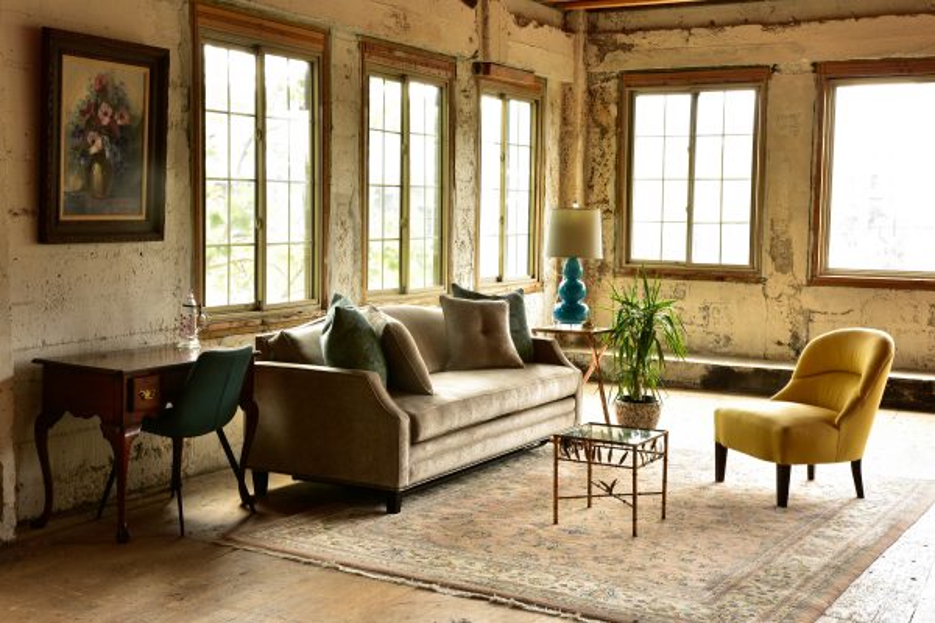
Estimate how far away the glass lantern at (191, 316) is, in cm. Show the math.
Edges: (191, 290), (185, 348)
Physical size ≈ 30.8 cm
Apparent size = sqrt((191 - 185)^2 + (348 - 290)^2) = 58 px
Focal length ≈ 1190 px
Distance = focal length * physical size / apparent size = 1190 * 30.8 / 58 = 631.9 cm
